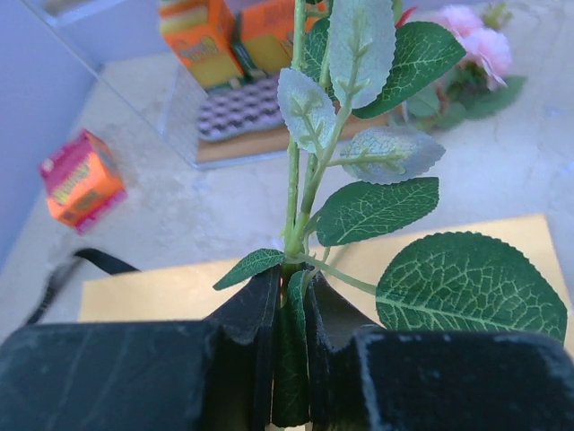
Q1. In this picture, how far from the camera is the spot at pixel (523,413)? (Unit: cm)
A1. around 2.9 centimeters

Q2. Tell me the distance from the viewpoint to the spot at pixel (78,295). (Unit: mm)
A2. around 496 millimeters

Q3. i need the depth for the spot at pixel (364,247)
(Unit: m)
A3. around 0.377 meters

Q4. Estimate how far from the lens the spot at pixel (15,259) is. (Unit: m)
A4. around 0.577 meters

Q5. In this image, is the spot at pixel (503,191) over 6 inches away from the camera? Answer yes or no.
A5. yes

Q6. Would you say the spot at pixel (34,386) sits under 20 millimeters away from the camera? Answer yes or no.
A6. no

